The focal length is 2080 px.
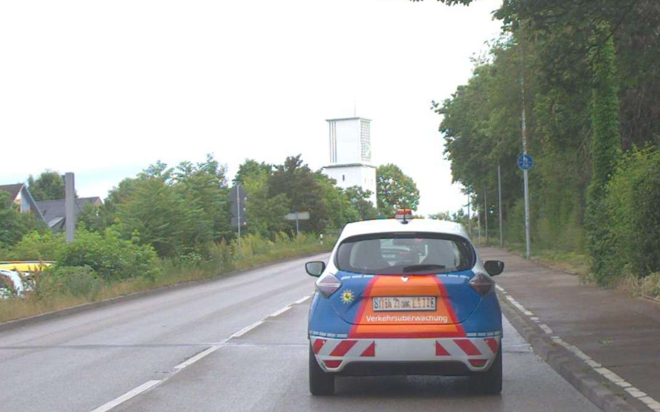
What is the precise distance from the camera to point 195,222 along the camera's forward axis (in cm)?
5986

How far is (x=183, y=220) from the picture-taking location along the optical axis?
59.0 m

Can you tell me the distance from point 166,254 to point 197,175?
1594cm

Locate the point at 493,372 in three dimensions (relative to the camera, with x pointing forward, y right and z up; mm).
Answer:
(17250, 1356, -1379)

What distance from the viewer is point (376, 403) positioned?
17.5 m

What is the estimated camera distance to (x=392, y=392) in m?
17.2

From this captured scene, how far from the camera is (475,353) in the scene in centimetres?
1715

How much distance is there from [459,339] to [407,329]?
45 cm

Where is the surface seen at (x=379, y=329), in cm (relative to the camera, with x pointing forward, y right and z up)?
(1728, 41, -102)

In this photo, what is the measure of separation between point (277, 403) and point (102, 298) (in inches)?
876

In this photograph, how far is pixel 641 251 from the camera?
3892 cm

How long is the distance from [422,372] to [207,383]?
355 centimetres

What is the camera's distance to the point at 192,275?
5359 centimetres

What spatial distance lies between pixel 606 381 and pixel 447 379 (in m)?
1.84

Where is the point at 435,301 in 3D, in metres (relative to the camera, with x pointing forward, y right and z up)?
(17.27, 0.88, -0.79)

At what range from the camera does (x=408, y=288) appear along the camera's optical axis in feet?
56.5

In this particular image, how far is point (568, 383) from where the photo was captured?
64.5 ft
